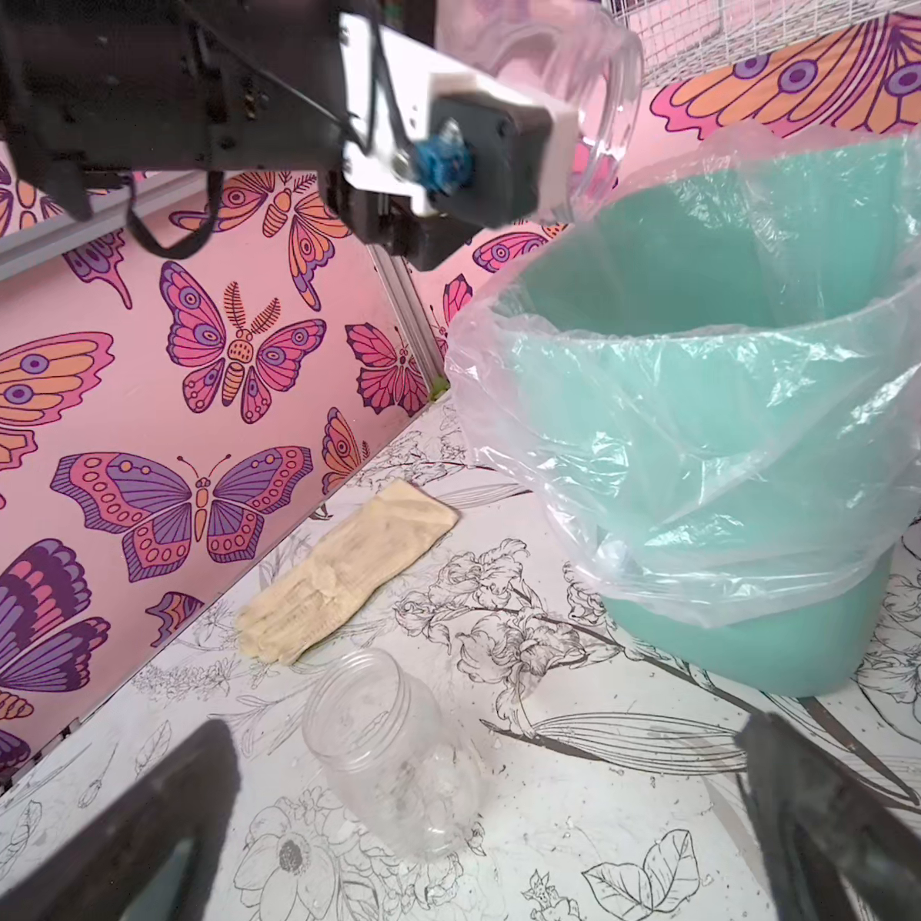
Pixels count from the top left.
Operator: Is the teal bin at (x=802, y=655) on the left or right of the gripper as seen in the photo?
[a] left
[b] right
Robot: [b] right
Operator: From the fingertips, how far forward (along the gripper axis) is the teal bin at (x=802, y=655)?
[a] 0.086 metres
[b] 0.158 metres
Robot: [b] 0.158 metres
